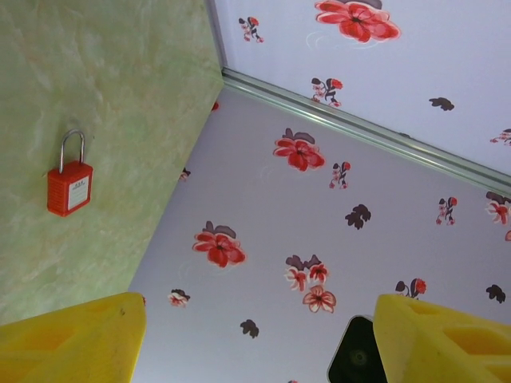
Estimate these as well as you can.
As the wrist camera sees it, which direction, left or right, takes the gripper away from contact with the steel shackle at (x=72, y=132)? right
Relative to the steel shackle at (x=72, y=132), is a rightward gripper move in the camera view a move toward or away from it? away from
